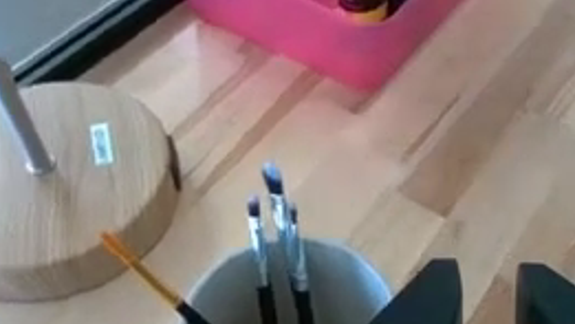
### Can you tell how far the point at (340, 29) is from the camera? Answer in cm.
approximately 47.9 cm

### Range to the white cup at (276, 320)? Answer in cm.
approximately 30.6 cm

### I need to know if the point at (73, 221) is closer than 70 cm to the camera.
yes

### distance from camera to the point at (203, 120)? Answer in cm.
approximately 50.1 cm

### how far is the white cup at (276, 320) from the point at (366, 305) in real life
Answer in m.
approximately 0.040 m

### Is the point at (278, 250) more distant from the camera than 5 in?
yes

